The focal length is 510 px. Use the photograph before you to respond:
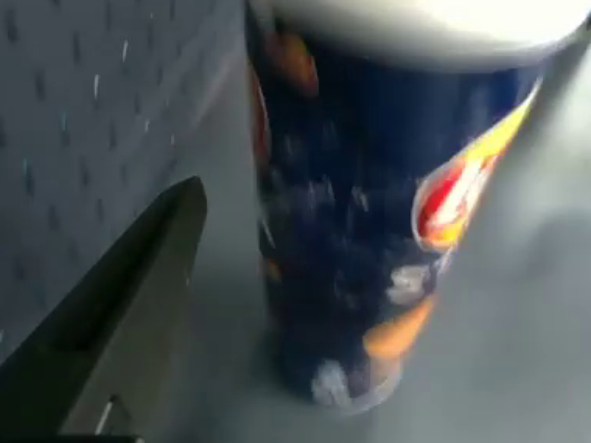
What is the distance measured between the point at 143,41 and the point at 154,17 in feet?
0.050

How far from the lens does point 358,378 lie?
7.66 inches

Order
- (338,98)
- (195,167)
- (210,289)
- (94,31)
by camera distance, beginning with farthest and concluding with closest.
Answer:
(195,167), (210,289), (94,31), (338,98)

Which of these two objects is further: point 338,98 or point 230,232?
point 230,232

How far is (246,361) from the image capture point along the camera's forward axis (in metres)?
0.252

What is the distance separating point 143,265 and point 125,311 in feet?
0.043

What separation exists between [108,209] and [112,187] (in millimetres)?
11

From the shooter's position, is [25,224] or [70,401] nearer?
[70,401]

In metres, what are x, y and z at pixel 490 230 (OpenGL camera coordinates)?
(0.116, -0.006, -0.291)

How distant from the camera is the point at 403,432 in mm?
228

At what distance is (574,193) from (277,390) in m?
0.220

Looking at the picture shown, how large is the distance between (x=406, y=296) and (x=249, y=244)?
0.160 metres

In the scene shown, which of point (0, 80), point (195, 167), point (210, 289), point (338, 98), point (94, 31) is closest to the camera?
point (338, 98)

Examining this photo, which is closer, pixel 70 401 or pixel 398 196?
pixel 70 401

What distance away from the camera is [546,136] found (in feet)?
1.106

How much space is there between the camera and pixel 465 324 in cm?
25.7

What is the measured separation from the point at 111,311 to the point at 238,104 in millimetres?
292

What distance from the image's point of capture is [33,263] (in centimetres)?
22.0

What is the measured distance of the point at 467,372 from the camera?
0.243 metres

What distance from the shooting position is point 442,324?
0.846ft

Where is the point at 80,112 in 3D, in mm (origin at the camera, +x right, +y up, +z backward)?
(-89, 46, -227)

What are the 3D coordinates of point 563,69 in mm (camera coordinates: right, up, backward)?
(212, 121, -377)

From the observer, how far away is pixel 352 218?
11.5 cm
